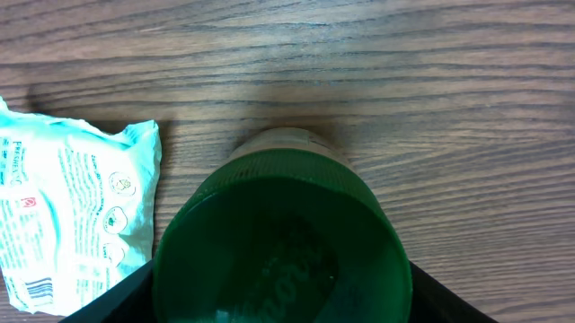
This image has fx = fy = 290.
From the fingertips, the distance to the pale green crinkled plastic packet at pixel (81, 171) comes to 10.0 cm.
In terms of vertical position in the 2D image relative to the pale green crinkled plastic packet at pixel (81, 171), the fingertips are further down.
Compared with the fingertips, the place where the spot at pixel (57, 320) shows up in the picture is lower.
